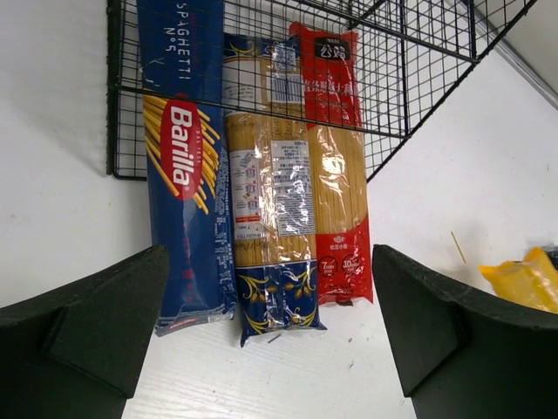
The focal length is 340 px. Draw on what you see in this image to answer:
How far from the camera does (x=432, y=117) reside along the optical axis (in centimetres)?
45.5

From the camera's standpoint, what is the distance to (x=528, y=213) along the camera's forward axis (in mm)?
537

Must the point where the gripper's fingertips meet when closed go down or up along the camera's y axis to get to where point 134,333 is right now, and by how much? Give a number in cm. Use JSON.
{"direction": "down", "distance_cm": 2.5}

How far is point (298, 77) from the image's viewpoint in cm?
32.2

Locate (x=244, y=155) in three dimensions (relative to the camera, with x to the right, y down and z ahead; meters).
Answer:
(-0.033, -0.052, 0.303)

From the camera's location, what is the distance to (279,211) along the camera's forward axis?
30.6cm

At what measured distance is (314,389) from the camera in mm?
346

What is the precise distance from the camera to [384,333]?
39.1 cm

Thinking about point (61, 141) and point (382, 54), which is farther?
point (382, 54)

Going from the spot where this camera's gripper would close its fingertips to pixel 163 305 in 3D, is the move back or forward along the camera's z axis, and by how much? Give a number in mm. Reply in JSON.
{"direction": "forward", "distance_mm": 96}

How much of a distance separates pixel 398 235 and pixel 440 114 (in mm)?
186

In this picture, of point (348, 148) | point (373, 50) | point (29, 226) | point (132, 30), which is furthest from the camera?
point (373, 50)

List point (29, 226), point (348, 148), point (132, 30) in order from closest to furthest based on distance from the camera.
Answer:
point (29, 226), point (132, 30), point (348, 148)

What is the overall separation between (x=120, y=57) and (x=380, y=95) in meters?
0.290

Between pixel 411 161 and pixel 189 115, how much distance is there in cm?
29.2

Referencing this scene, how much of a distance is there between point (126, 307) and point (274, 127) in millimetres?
232

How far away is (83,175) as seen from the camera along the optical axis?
271 mm

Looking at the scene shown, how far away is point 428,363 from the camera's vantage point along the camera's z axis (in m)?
0.094

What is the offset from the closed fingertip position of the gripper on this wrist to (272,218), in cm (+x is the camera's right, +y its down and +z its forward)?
(-0.2, -1.2, 15.4)

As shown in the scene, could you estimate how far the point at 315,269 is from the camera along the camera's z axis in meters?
0.315

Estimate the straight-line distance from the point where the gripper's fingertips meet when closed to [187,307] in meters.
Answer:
0.127

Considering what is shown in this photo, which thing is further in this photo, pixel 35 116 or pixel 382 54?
pixel 382 54

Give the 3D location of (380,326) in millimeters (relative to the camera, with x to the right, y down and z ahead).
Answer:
(114, 128, 390)

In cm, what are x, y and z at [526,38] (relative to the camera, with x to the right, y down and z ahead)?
(39.4, -28.2, 54.4)

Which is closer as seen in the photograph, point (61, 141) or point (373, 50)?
point (61, 141)

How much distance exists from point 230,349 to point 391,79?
0.365 m

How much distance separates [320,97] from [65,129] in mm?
223
